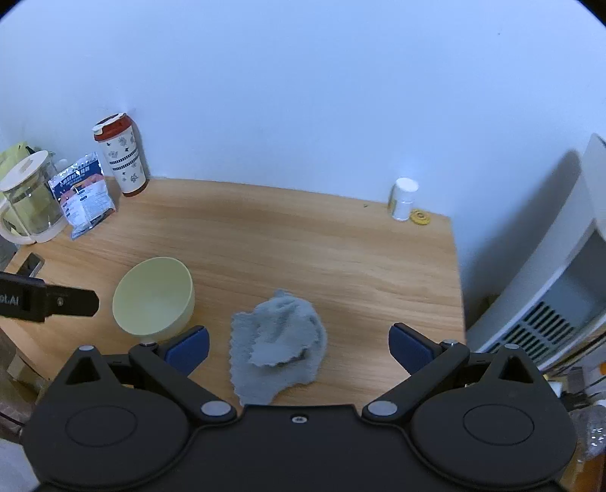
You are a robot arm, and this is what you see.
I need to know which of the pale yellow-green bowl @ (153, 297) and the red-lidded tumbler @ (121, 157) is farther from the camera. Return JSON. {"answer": "red-lidded tumbler"}
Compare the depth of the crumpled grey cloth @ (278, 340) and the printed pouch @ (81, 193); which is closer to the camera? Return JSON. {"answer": "crumpled grey cloth"}
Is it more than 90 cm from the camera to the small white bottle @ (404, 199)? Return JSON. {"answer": false}
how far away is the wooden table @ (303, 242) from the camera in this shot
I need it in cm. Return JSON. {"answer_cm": 46.3}
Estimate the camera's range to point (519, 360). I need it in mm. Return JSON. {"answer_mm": 69}
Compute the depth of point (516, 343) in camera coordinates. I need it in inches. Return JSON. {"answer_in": 14.7}
